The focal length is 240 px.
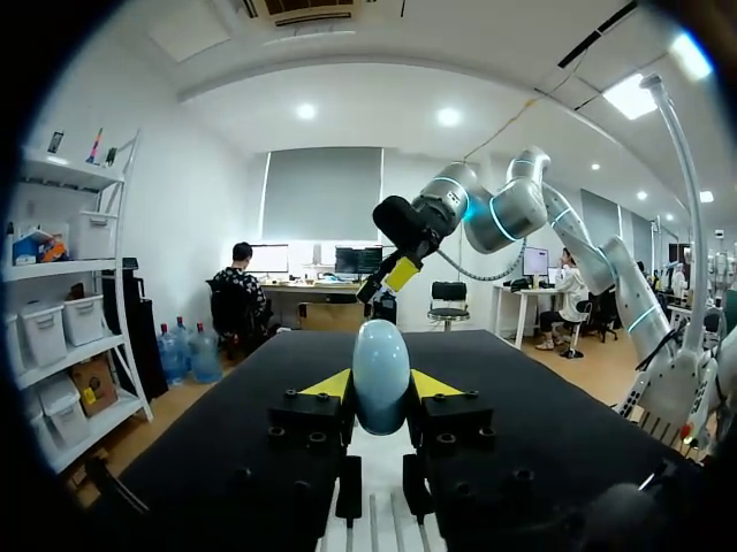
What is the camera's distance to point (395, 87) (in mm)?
1596

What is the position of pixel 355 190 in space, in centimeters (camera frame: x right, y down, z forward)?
(-30.4, -111.3, 283.0)

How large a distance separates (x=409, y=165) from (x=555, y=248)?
2.343 metres

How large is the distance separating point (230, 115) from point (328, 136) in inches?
47.57

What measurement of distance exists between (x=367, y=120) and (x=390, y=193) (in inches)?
38.47

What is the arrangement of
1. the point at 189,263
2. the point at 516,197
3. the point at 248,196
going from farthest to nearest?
the point at 248,196
the point at 189,263
the point at 516,197

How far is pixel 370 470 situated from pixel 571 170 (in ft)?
13.287

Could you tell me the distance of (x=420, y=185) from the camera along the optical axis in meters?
2.869

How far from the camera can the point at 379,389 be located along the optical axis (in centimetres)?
9.4

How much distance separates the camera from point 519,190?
374mm

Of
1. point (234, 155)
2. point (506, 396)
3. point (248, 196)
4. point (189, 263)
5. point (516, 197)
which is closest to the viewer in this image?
point (506, 396)

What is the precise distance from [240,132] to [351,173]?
1506mm

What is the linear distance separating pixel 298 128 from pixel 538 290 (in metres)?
3.128

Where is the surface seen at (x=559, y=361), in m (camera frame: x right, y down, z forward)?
(1.741, 0.788, 1.792)

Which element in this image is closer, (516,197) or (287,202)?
(516,197)

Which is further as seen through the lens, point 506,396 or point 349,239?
point 349,239

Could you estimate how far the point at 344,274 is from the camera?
107.76 inches

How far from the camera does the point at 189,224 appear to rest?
1.758 metres

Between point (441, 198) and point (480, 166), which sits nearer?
point (441, 198)

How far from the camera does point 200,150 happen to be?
1701mm

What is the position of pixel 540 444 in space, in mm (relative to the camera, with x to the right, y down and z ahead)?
(203, 207, 203)

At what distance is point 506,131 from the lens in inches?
79.76

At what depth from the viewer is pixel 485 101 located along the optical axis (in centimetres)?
161.0
